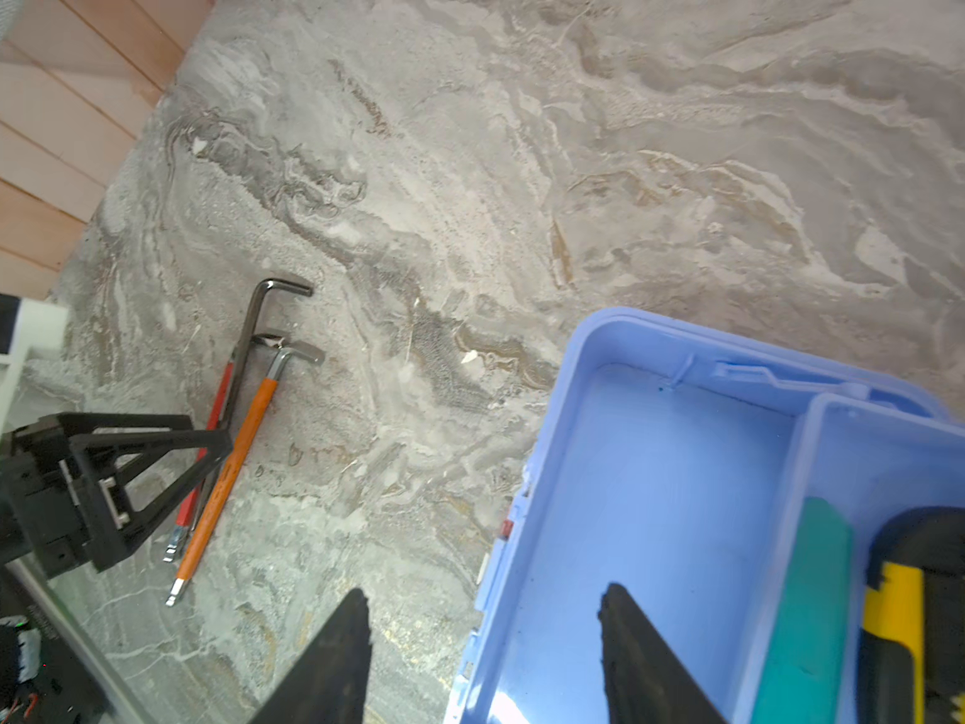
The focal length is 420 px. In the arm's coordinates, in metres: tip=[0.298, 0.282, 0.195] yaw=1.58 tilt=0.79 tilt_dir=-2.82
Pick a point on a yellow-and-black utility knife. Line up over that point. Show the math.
Yellow-and-black utility knife: at (941, 622)
Going straight down, the gripper lands at: (558, 539)
Offset right in the image ~ 0.131 m
Offset up in the image ~ -0.014 m
Image right, in the arm's axes = (cos(yaw), sin(yaw)) = (cos(1.58), sin(1.58)) = (-0.009, 1.000)
Image up, in the arm's axes = (-sin(yaw), cos(yaw)) = (-1.000, -0.009)
Move = offset right * image right + offset up * image up = 0.131 * (-0.009, 1.000) + (-0.014) * (-1.000, -0.009) = (0.013, 0.131) m
Target = tip + move = (0.298, 0.282) + (0.013, 0.131) = (0.311, 0.413) m
Length of the move = sqrt(0.013**2 + 0.131**2) = 0.132 m
Lined up before the move (within 0.02 m)? 0.132 >= 0.02, so no
